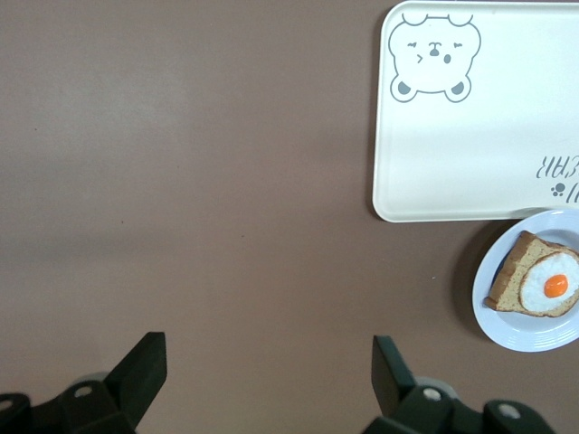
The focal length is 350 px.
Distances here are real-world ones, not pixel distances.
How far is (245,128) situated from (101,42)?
18.8 cm

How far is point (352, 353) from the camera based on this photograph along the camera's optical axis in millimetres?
532

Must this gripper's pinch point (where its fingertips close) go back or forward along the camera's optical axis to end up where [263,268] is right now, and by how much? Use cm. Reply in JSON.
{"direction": "forward", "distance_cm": 32.2}

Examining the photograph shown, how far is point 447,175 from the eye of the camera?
1.534 ft

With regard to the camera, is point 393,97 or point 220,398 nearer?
point 393,97

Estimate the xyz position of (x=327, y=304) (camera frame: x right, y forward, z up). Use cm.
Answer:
(5.1, 50.8, -12.1)

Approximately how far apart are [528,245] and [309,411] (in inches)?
15.91

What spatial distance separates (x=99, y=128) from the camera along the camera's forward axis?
42.3 cm

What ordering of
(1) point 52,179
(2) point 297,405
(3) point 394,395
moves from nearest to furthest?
1. (3) point 394,395
2. (1) point 52,179
3. (2) point 297,405

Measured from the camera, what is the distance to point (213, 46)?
1.340 feet

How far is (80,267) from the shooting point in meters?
0.467

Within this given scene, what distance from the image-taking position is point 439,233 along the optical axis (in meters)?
0.491

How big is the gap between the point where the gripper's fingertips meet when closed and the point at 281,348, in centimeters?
37.9

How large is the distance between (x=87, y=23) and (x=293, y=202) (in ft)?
1.031

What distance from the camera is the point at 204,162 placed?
0.443 meters

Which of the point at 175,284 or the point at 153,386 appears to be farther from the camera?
the point at 175,284

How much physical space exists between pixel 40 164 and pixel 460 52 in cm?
53.5

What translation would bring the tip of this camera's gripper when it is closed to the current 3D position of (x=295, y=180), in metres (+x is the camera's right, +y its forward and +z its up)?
(0.014, 0.293, 0.115)

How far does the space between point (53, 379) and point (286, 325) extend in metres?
0.349

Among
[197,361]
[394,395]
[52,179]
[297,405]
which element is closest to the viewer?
[394,395]

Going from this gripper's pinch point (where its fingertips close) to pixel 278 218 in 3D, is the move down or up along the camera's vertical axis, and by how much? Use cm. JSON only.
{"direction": "up", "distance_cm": 6.6}

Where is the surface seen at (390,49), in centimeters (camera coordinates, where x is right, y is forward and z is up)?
(11.8, 42.0, 20.7)

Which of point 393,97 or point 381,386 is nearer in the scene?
point 381,386

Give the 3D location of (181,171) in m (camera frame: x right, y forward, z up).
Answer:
(-0.141, 0.443, 0.063)

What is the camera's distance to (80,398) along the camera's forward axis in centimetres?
10.0

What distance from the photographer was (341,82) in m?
0.429

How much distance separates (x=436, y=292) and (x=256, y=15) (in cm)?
44.2
